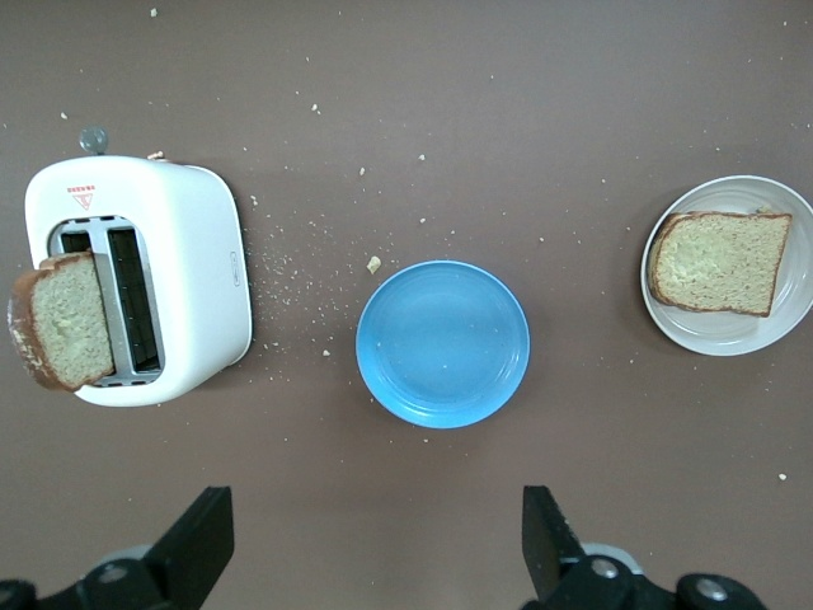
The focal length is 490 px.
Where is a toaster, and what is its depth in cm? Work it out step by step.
Position in the image: (156, 223)
Endpoints: (122, 156), (160, 401)
Apparent size = sqrt((160 - 122)**2 + (401 - 156)**2) = 248 px
Real size ~ 21.4 cm
Depth = focal length * real size / apparent size = 490 * 21.4 / 248 = 42.3 cm
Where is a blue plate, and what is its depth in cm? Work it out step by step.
Position in the image: (441, 337)
Endpoints: (356, 344), (529, 344)
Apparent size = 529 - 356 = 173 px
Real size ~ 19.9 cm
Depth = focal length * real size / apparent size = 490 * 19.9 / 173 = 56.4 cm
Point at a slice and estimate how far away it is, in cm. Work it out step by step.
Position in the image: (57, 323)
Endpoints: (45, 260), (69, 389)
Apparent size = sqrt((69 - 45)**2 + (389 - 260)**2) = 131 px
Real size ~ 10.4 cm
Depth = focal length * real size / apparent size = 490 * 10.4 / 131 = 38.9 cm
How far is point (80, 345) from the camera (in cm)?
40.4
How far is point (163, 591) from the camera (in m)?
0.108
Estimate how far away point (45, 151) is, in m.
0.565
